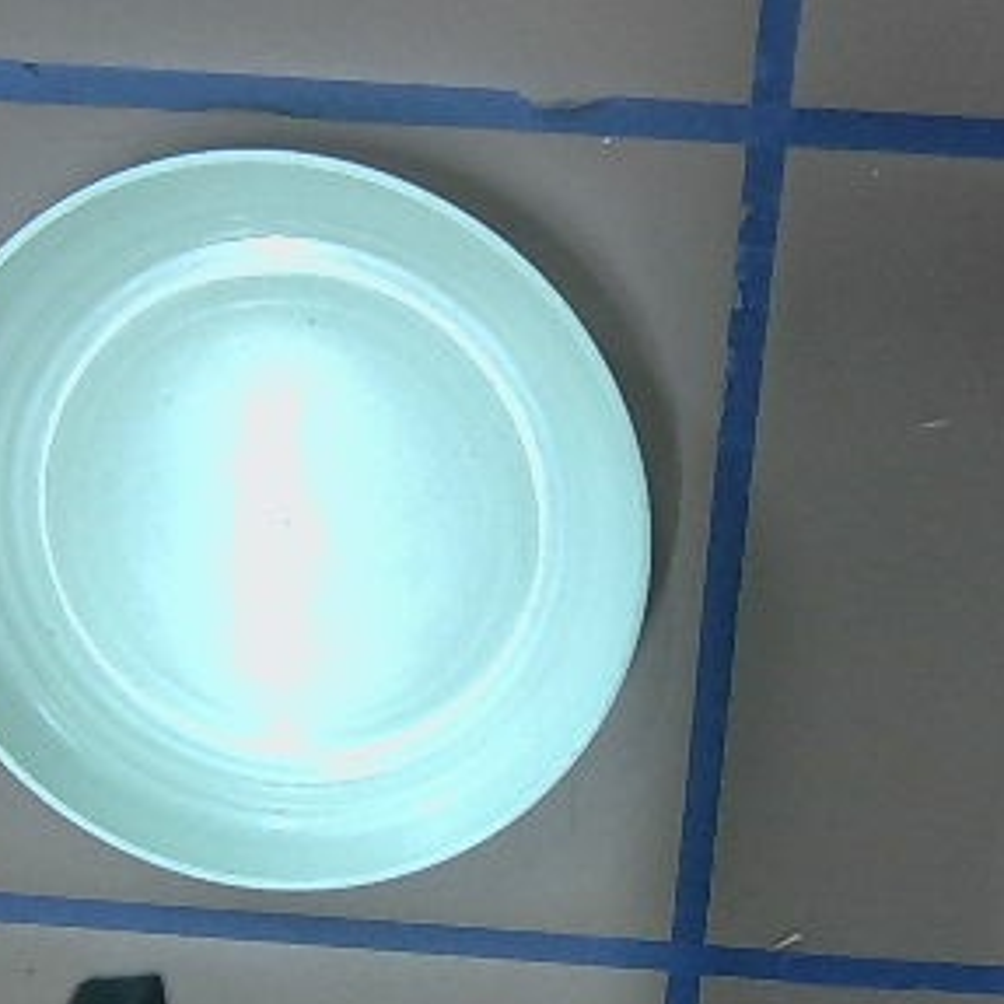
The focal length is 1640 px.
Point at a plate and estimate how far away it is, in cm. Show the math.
Position in the image: (271, 491)
Endpoints: (272, 152), (272, 886)
Size in the image = 886 − 152 = 734 px
Actual size ≈ 19.5 cm
Depth = focal length × actual size ÷ size in the image = 1640 × 19.5 ÷ 734 = 43.6 cm
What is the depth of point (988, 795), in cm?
46.1
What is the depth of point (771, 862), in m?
0.47
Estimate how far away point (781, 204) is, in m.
0.42
